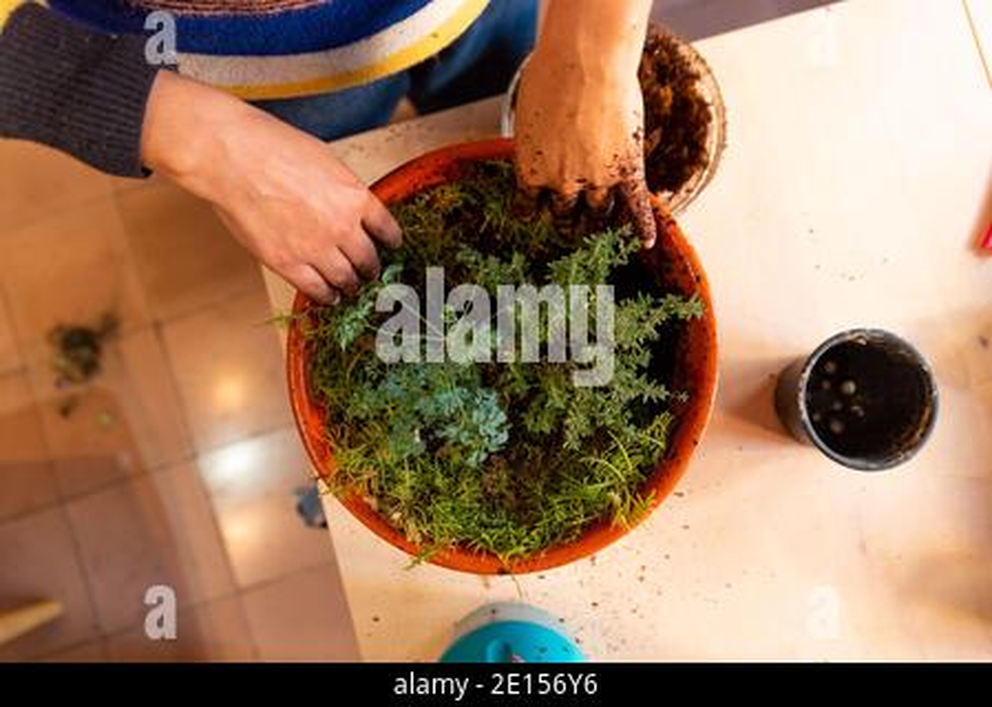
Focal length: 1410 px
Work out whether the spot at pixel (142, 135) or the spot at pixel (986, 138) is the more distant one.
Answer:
the spot at pixel (986, 138)
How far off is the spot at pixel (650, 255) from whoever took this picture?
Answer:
0.969 metres
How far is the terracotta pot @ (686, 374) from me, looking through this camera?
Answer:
0.963 metres
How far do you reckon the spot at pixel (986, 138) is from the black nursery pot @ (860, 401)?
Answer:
0.237 metres
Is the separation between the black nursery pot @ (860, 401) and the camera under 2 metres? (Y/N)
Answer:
Y
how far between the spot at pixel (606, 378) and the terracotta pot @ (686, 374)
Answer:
0.060 metres
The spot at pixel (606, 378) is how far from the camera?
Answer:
0.941 metres
